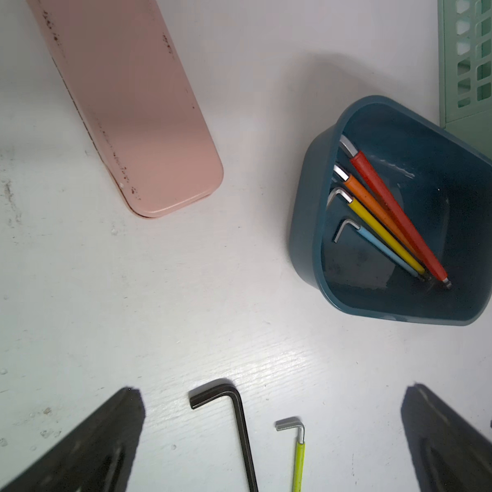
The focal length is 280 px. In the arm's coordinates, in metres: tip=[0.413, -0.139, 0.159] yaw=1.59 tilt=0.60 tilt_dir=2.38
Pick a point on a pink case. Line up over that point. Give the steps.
Pink case: at (108, 39)
Where the gripper would land: (196, 298)
Offset right in the image ≈ -0.055 m
Offset up in the image ≈ 0.163 m
Image right, in the arm's axes = (cos(yaw), sin(yaw)) = (cos(1.59), sin(1.59)) = (-0.019, 1.000)
Image up, in the arm's axes = (-sin(yaw), cos(yaw)) = (-1.000, -0.019)
Move = offset right × image right + offset up × image up = -0.055 × (-0.019, 1.000) + 0.163 × (-1.000, -0.019) = (-0.162, -0.058) m
Goal = tip + move = (0.413, -0.139) + (-0.162, -0.058) = (0.251, -0.197) m
Distance to move = √((-0.162)² + (-0.058)²) = 0.172 m
Already lined up (within 0.02 m)? 0.172 ≥ 0.02, so no
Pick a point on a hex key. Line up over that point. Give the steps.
Hex key: at (223, 390)
Where the gripper would land: (196, 298)
Offset right in the image ≈ 0.020 m
Offset up in the image ≈ -0.077 m
Image right, in the arm's axes = (cos(yaw), sin(yaw)) = (cos(1.59), sin(1.59)) = (-0.019, 1.000)
Image up, in the arm's axes = (-sin(yaw), cos(yaw)) = (-1.000, -0.019)
Move = offset right × image right + offset up × image up = 0.020 × (-0.019, 1.000) + (-0.077) × (-1.000, -0.019) = (0.077, 0.021) m
Goal = tip + move = (0.413, -0.139) + (0.077, 0.021) = (0.490, -0.118) m
Distance to move = √(0.077² + 0.021²) = 0.080 m
Already lined up (within 0.02 m)? 0.080 ≥ 0.02, so no
